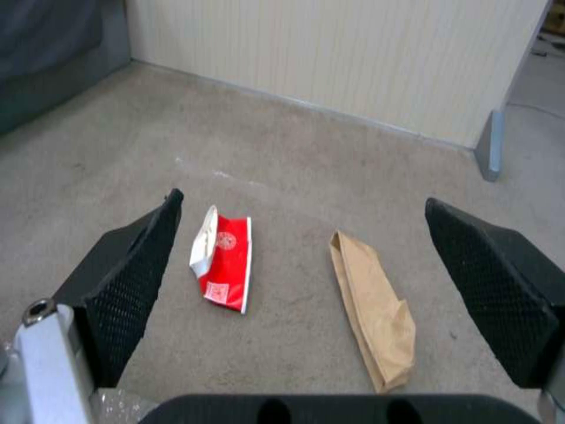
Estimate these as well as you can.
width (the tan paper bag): 3in
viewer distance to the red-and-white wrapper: 19in
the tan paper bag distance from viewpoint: 17in
